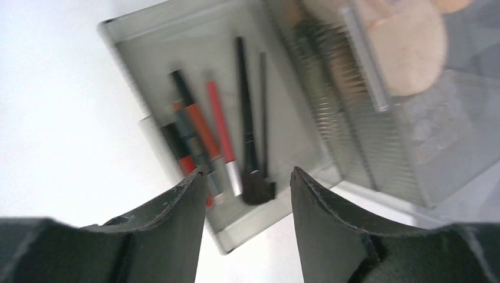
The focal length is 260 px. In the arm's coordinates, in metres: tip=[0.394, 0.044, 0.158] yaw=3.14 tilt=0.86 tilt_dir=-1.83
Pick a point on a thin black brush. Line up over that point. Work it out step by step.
Thin black brush: at (256, 196)
Where the gripper would land: (215, 148)
Error right in the picture ≈ 0.046 m
Error up in the picture ≈ -0.057 m
Picture right, in the arm's axes = (cos(yaw), sin(yaw)) = (cos(3.14), sin(3.14)) = (-1.000, 0.002)
Picture up, in the arm's axes = (-sin(yaw), cos(yaw)) = (-0.002, -1.000)
Move = error right * picture right + error up * picture up = 0.046 * (-1.000, 0.002) + (-0.057) * (-0.002, -1.000) = (-0.046, 0.057) m
New position = tip + move = (0.394, 0.044) + (-0.046, 0.057) = (0.348, 0.101) m
Length of the move = sqrt((-0.046)^2 + 0.057^2) = 0.073 m
Already lined up (within 0.02 m)? 0.073 >= 0.02, so no
